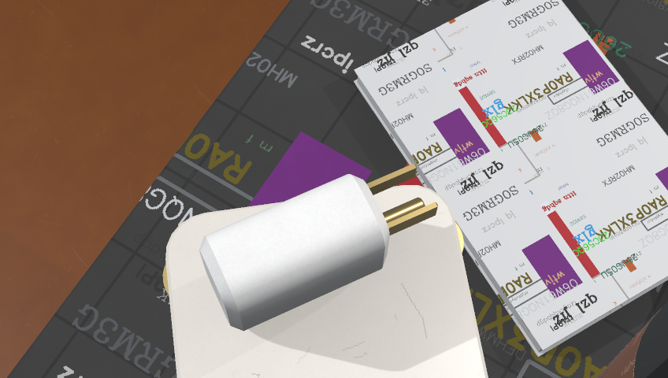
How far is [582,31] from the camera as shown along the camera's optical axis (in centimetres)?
67.4

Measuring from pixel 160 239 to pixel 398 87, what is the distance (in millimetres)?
167

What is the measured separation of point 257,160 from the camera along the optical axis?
2.151 ft

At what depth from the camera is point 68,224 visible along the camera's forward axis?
1.511 m

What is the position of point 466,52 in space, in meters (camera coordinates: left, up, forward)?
(-0.081, 0.083, 0.668)

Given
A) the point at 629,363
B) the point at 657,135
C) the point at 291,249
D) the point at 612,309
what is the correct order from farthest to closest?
the point at 657,135 > the point at 612,309 > the point at 629,363 > the point at 291,249

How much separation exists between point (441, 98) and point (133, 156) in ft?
3.156

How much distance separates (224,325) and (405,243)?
0.187 ft

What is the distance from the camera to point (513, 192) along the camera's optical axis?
631 millimetres

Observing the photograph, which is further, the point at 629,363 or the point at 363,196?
the point at 629,363

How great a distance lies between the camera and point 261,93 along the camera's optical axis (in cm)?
67.4

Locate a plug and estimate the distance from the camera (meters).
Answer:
(305, 246), 0.284 meters

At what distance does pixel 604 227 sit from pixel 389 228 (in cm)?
35.7

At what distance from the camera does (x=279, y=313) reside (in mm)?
300

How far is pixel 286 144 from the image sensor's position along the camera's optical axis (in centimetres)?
66.0

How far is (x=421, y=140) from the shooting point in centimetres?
64.4

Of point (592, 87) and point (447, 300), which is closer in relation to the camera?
point (447, 300)

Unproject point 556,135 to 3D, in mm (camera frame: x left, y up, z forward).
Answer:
(-131, 32, 646)
